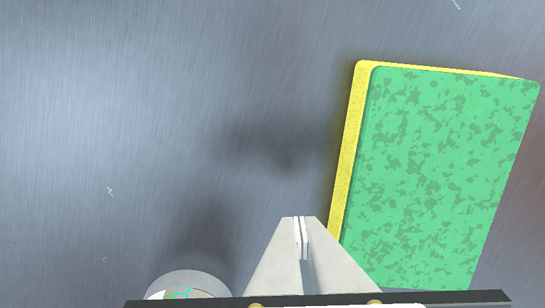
Question: Roughly how far is the sponge at 425,169 from the spot at 144,239 in the actual scene? Use millimeters.
Answer: 158 mm.

Question: Could you tell me how far apart the spot at 78,102 and the spot at 90,186 really are? Use millimeters.
Answer: 47 mm.

Question: How far into the scene is the spot at 78,102, counting from the camera? Use millimeters.
Answer: 173 mm.

Question: More than 380 mm between the camera and the spot at 488,280? (yes/no)
Answer: No.

Question: Measure the straight-line distance from the spot at 488,280 to the spot at 36,57. Use millimeters.
Answer: 287 mm.

Question: Would the spot at 110,192 be more than 500 mm from the camera in this shot? (yes/no)
Answer: No.

Question: what is distance of the sponge at 425,169 to the camera
Use millimeters.
Answer: 155 mm.

Question: Distance of the spot at 144,239 from the lens? Use millimeters.
Answer: 202 mm.

